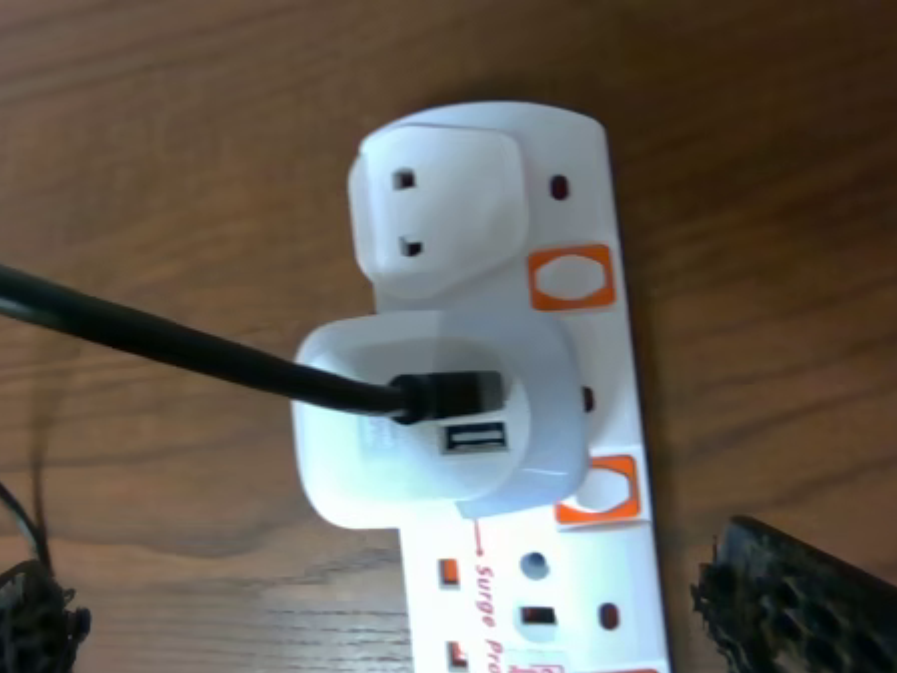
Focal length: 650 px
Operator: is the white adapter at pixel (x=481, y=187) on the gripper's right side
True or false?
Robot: true
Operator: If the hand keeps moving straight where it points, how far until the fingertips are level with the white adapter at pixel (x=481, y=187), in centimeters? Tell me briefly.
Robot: Approximately 9.8 cm.
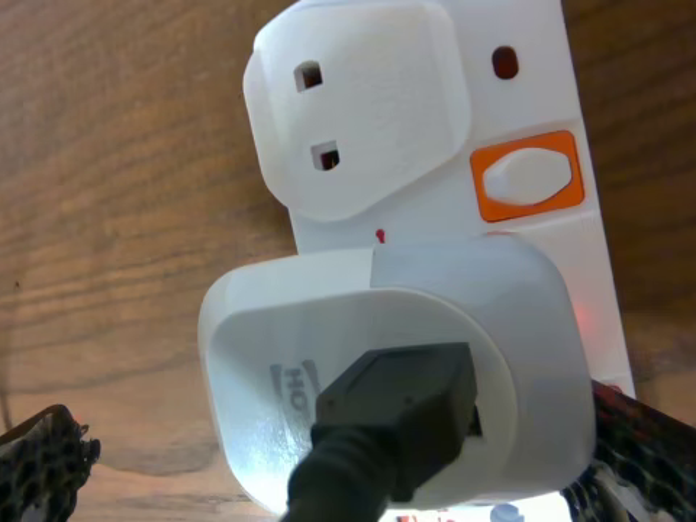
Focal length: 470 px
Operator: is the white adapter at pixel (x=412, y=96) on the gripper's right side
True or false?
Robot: true
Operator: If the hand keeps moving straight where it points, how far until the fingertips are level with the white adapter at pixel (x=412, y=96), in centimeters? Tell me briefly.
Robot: Approximately 2.9 cm.
